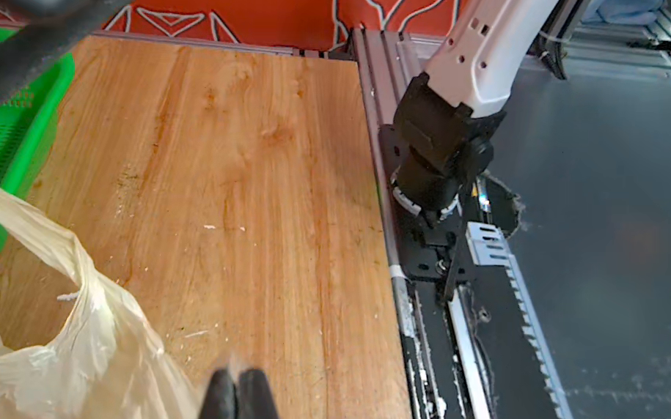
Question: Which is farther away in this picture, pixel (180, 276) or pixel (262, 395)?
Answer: Pixel (180, 276).

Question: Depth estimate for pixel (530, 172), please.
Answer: Roughly 642 mm.

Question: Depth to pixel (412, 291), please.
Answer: Roughly 510 mm.

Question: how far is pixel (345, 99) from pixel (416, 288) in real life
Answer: Roughly 255 mm.

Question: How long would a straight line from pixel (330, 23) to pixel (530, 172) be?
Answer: Roughly 340 mm.

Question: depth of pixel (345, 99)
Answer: Roughly 654 mm.

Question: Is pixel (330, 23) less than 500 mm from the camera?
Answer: No.

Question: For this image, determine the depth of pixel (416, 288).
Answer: Roughly 514 mm.

